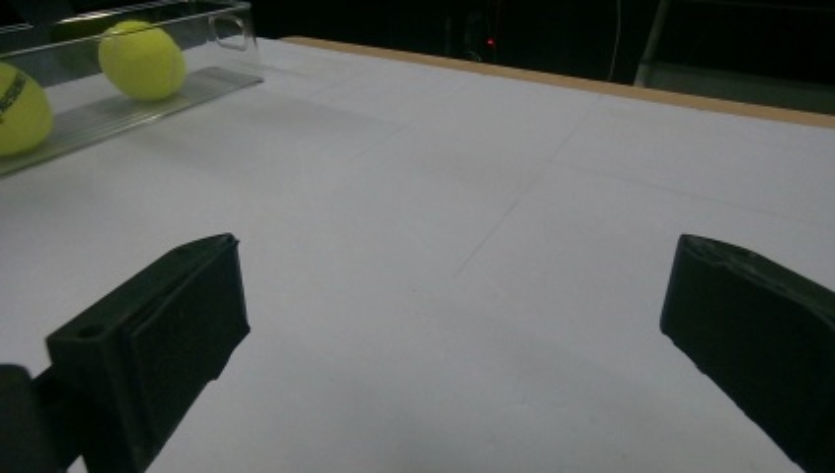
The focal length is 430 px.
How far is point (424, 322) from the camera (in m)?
0.180
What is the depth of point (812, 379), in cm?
6.3
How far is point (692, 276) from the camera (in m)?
0.080
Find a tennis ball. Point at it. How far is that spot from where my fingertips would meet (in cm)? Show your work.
Where the fingertips would meet: pixel (450, 261), depth ~ 11.2 cm
Tennis ball: pixel (140, 54), depth ~ 33.6 cm
Forward = object depth - fingertip depth = 33.6 - 11.2 = 22.4 cm
Right of the fingertips ~ -22.7 cm
Down from the fingertips ~ -15.0 cm
Straight-line distance = sqrt(forward**2 + right**2 + down**2) = sqrt(22.4**2 + (-22.7)**2 + (-15.0)**2) = 35.2 cm
